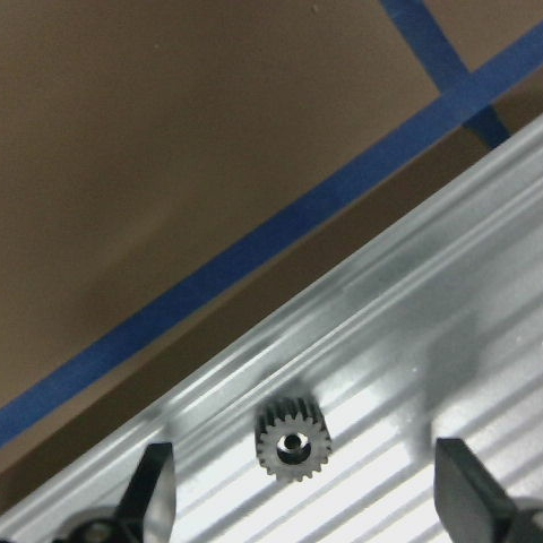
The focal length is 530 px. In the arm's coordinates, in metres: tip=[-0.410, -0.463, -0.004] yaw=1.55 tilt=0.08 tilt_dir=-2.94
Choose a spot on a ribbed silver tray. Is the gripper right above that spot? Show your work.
Ribbed silver tray: pixel (533, 339)
Going straight down, the gripper lands at: (302, 460)
Error right in the picture ≈ 0.068 m
Error up in the picture ≈ 0.035 m
Picture right, in the arm's axes = (cos(yaw), sin(yaw)) = (cos(1.55), sin(1.55)) = (0.021, 1.000)
Picture up, in the arm's axes = (-sin(yaw), cos(yaw)) = (-1.000, 0.021)
Move = error right * picture right + error up * picture up = 0.068 * (0.021, 1.000) + 0.035 * (-1.000, 0.021) = (-0.034, 0.069) m
Target = tip + move = (-0.410, -0.463) + (-0.034, 0.069) = (-0.444, -0.394) m
Length of the move = sqrt((-0.034)^2 + 0.069^2) = 0.077 m
Lined up (within 0.02 m)? 0.077 >= 0.02, so no
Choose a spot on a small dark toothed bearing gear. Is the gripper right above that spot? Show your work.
Small dark toothed bearing gear: pixel (291, 442)
Going straight down, the gripper lands at: (302, 460)
Error right in the picture ≈ -0.004 m
Error up in the picture ≈ 0.007 m
Picture right, in the arm's axes = (cos(yaw), sin(yaw)) = (cos(1.55), sin(1.55)) = (0.021, 1.000)
Picture up, in the arm's axes = (-sin(yaw), cos(yaw)) = (-1.000, 0.021)
Move = error right * picture right + error up * picture up = -0.004 * (0.021, 1.000) + 0.007 * (-1.000, 0.021) = (-0.007, -0.004) m
Target = tip + move = (-0.410, -0.463) + (-0.007, -0.004) = (-0.417, -0.467) m
Length of the move = sqrt((-0.007)^2 + (-0.004)^2) = 0.008 m
Lined up (within 0.02 m)? 0.008 < 0.02, so yes
